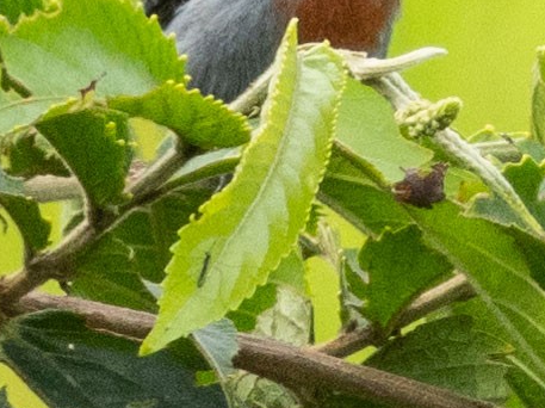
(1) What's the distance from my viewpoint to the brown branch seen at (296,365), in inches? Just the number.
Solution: 16
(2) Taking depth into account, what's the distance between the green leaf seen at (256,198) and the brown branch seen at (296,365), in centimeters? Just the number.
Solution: 4
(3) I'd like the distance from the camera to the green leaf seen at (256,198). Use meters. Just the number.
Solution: 0.39
